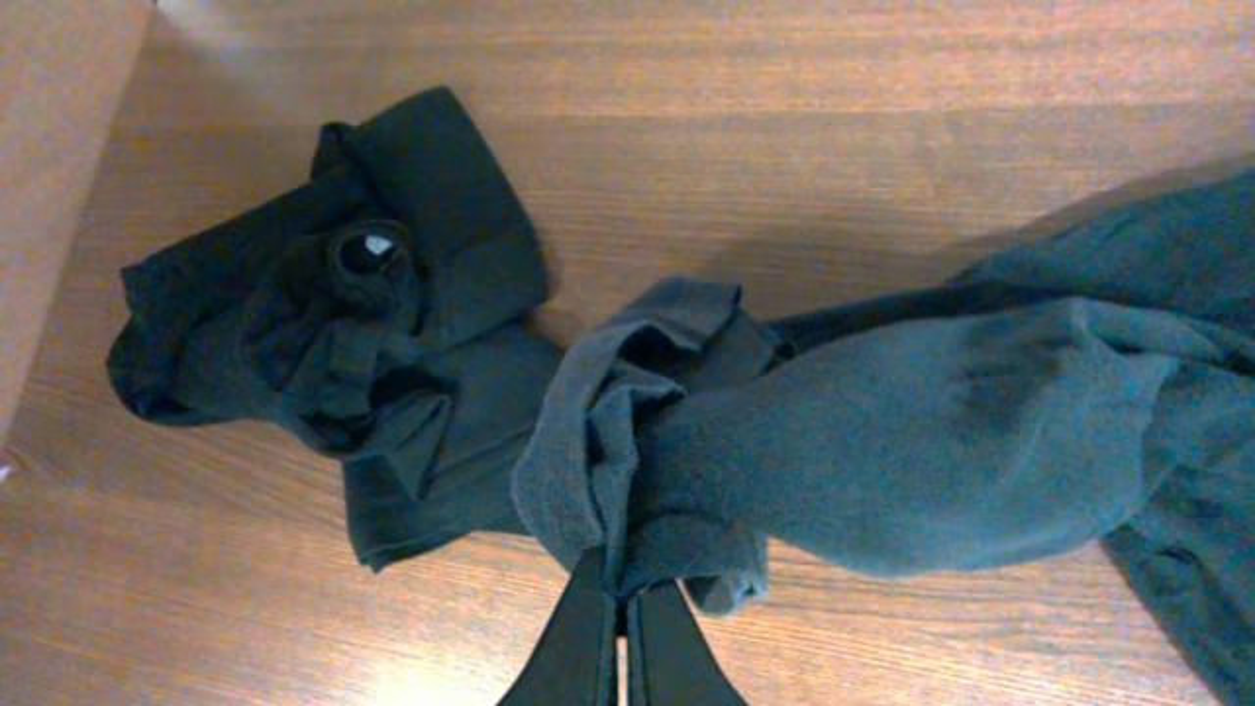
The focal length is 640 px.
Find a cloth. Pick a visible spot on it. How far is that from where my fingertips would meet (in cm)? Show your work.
Where the fingertips would meet: at (622, 579), depth ≈ 9.5 cm
Cloth: at (324, 322), depth ≈ 33.3 cm
Ahead = object depth − fingertip depth = 33.3 − 9.5 = 23.8 cm
Right of the fingertips ≈ -15.9 cm
Down from the fingertips ≈ -5.0 cm
Total distance = √(ahead² + right² + down²) = √(23.8² + (-15.9)² + (-5.0)²) = 29.1 cm
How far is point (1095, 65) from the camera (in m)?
0.334
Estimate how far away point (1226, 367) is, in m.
0.260
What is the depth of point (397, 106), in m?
0.422
